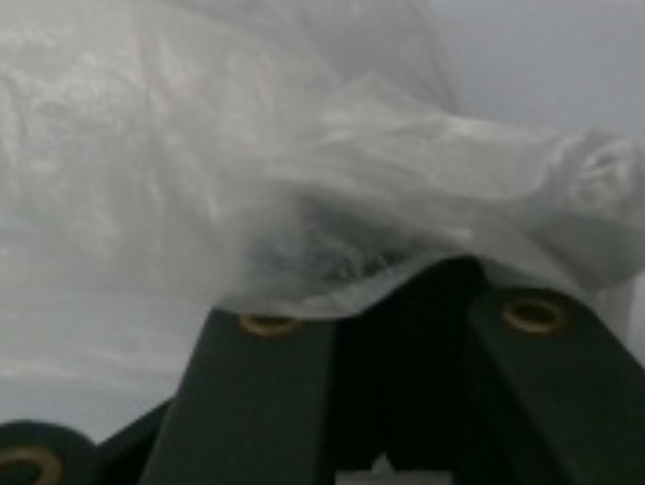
What's the depth to the spot at pixel (592, 395)?

65 millimetres

Along the viewing direction, how far away is the spot at pixel (118, 388)?

121 millimetres

Is the separation between the spot at pixel (614, 56) and the camera under 200 millimetres? Return a boolean.

true

What's the distance to the spot at pixel (326, 370) from the camera position?

70 millimetres

Checking: how far is the spot at pixel (482, 34) from my camera right now?

122 millimetres

